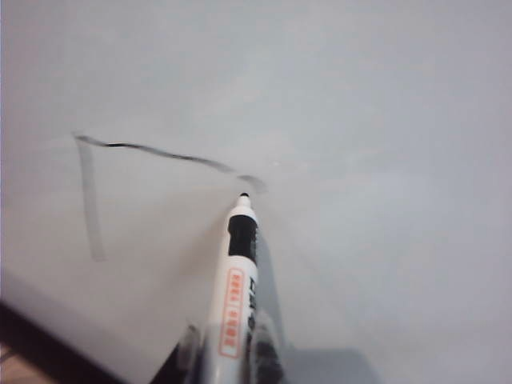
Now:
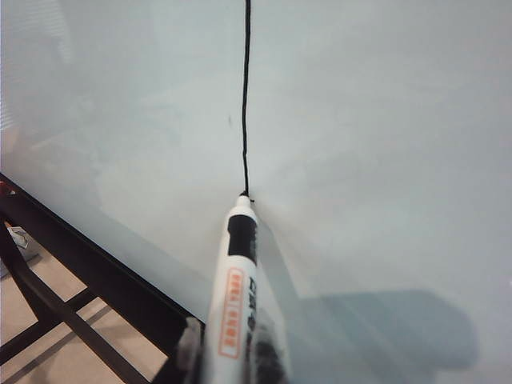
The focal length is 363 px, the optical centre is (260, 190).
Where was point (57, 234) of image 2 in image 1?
out of view
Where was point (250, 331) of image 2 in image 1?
on the gripper
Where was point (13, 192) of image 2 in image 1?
out of view
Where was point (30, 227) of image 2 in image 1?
out of view
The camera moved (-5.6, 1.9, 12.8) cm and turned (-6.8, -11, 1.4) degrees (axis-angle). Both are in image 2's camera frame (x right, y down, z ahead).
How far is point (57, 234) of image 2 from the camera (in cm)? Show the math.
Same point in image 1: out of view, so can't triangulate
Estimated depth ≈ 45.1 cm
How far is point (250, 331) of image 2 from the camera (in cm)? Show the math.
Same point in image 1: it moves with the camera, so can't triangulate
Estimated depth ≈ 9.3 cm
